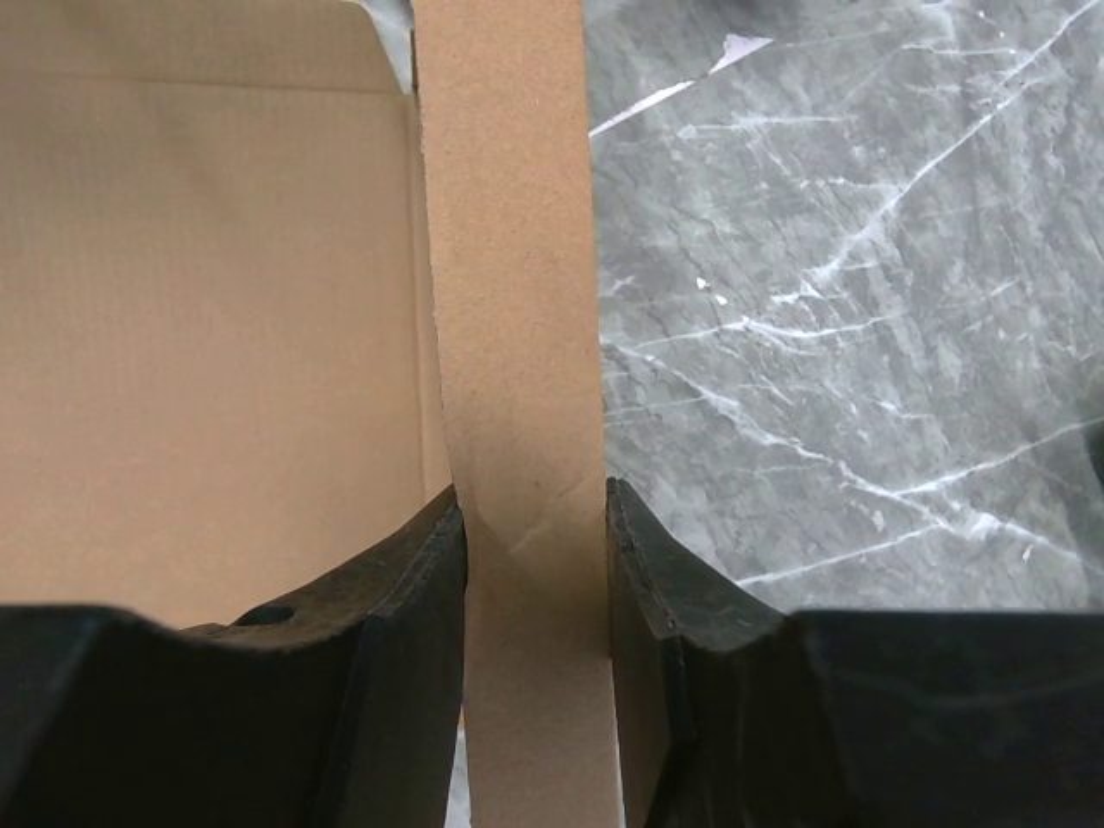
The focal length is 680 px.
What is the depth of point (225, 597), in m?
0.238
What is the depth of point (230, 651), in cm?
4.2
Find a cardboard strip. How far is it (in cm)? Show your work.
Pixel: (501, 64)
Edge pixels: (445, 417), (600, 408)
Size in pixels = √((600 - 445)² + (417 - 408)²) = 155 px
Actual size ≈ 2.8 cm
Depth = focal length × actual size / size in pixels = 680 × 2.8 / 155 = 12.3 cm
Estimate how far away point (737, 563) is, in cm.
28.2
